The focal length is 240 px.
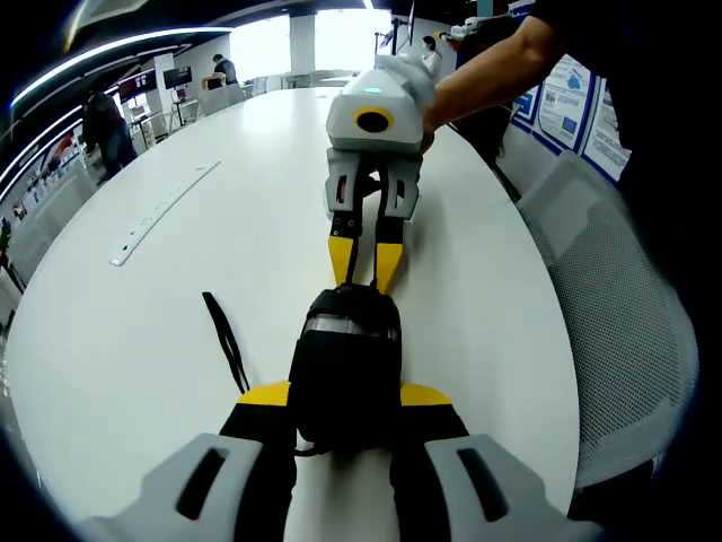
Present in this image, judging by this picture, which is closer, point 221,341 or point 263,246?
point 221,341

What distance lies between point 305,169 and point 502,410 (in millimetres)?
422

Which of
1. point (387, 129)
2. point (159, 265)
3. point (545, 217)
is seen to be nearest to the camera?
point (387, 129)

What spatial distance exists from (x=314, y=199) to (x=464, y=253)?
0.20m

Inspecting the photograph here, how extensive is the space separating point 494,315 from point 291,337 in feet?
0.61

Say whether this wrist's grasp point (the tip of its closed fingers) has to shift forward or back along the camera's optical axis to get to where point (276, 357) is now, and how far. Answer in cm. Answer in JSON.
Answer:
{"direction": "forward", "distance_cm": 5.3}

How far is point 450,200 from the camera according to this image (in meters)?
0.33

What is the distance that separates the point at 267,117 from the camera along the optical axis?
0.70m

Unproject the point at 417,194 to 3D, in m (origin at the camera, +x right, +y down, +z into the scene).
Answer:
(0.055, -0.068, 0.187)

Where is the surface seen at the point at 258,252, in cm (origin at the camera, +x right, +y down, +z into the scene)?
(-10.1, -2.5, 24.0)

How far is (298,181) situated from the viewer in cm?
34.5

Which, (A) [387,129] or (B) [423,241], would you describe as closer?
(A) [387,129]

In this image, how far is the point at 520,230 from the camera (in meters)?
0.29

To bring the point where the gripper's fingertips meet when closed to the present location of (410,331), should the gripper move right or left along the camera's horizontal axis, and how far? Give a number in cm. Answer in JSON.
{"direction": "right", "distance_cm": 4.4}

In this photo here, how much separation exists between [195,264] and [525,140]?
100.87 inches

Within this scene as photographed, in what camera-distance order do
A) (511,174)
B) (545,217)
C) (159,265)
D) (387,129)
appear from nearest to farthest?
(387,129) → (159,265) → (545,217) → (511,174)

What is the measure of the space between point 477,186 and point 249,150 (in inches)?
19.21

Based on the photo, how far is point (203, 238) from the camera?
0.25 m

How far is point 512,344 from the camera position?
0.18 m

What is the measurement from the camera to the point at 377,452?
126 millimetres

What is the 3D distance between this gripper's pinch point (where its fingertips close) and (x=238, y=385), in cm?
9.5

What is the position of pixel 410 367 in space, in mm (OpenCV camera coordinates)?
(43, 70, 168)

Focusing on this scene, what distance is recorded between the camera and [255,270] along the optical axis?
0.22 m

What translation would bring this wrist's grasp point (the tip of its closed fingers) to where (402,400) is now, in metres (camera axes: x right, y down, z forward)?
(0.017, -0.006, -0.027)

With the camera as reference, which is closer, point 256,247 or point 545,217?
point 256,247

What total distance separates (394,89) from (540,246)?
0.35m

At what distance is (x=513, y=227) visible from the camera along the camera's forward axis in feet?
0.98
